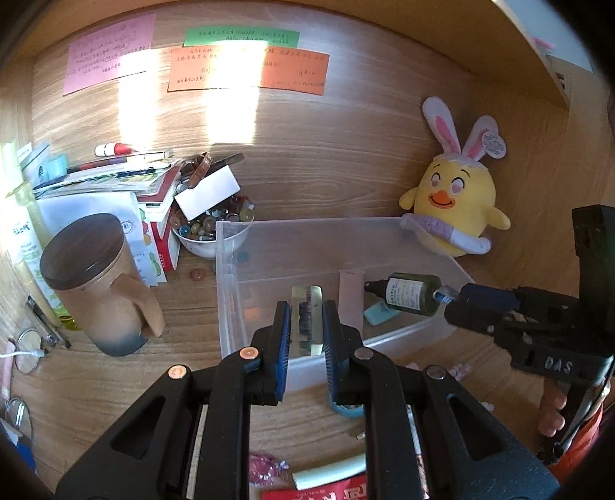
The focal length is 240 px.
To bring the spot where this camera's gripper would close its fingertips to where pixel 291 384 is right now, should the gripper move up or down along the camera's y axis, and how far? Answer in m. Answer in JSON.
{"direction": "down", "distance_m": 0.069}

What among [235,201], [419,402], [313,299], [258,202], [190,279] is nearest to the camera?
[419,402]

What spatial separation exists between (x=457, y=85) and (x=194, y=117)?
452mm

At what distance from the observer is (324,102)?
284mm

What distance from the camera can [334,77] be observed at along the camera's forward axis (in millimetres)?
263

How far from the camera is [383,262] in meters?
0.34

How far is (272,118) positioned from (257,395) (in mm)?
310

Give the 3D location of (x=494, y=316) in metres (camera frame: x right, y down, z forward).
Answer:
(0.124, 0.045, 0.116)

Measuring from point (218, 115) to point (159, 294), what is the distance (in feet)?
0.76

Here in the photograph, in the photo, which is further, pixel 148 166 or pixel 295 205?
pixel 295 205

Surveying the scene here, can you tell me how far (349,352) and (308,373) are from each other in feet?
0.27

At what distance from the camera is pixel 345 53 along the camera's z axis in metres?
0.24

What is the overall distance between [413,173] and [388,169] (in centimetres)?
6.1

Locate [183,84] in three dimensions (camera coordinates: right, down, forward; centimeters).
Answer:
(-15.4, -20.3, 20.9)

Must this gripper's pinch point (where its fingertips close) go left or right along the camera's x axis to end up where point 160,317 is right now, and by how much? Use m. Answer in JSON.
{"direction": "left", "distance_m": 0.114}

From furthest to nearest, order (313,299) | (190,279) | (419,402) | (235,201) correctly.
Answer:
(235,201), (190,279), (313,299), (419,402)

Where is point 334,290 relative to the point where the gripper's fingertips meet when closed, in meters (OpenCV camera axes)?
(0.033, 0.015, 0.148)

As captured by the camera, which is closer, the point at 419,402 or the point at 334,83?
the point at 419,402

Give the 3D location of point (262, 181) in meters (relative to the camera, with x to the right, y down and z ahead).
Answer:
(-0.066, -0.098, 0.331)

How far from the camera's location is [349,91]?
281 millimetres

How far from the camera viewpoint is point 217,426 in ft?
0.15

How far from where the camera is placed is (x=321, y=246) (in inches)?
11.34

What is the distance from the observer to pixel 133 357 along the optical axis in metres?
0.17

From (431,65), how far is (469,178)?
0.676 feet

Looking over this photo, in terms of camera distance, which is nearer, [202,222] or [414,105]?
[202,222]

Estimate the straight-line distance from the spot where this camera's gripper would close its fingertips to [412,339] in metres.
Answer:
0.11

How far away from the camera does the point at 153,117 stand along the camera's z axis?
0.22m
